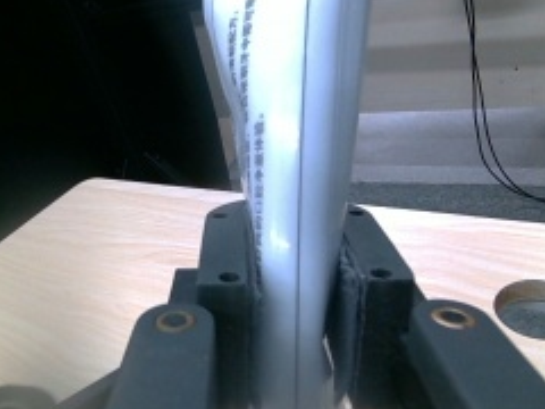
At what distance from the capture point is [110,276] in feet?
1.48

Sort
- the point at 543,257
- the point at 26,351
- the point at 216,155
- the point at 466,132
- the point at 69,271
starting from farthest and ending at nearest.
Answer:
the point at 216,155 → the point at 466,132 → the point at 69,271 → the point at 26,351 → the point at 543,257

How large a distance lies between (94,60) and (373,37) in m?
0.76

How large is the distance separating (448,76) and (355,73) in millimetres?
1363

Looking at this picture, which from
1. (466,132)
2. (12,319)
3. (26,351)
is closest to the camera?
(26,351)

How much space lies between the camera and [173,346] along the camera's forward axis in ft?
0.21

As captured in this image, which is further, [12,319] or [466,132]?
[466,132]

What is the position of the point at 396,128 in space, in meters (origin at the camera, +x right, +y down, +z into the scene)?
(0.363, -0.225, 1.493)

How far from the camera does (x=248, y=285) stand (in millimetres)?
80

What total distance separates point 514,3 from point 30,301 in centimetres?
118.6

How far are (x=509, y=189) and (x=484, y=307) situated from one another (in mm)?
1248

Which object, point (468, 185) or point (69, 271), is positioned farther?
point (468, 185)

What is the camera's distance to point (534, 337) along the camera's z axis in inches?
11.83

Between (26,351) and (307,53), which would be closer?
(307,53)

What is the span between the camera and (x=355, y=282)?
0.258 ft

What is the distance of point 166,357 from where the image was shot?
0.06 metres

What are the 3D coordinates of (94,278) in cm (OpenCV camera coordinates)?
(-16.9, 7.0, 45.5)

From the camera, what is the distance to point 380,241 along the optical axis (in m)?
0.09

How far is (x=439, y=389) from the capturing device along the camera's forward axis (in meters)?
0.06

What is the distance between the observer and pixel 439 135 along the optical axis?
4.743 feet

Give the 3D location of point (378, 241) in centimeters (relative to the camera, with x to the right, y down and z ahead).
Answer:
(1.9, 0.7, 8.9)

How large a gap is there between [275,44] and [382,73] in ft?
4.60

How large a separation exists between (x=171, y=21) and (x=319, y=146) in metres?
1.49
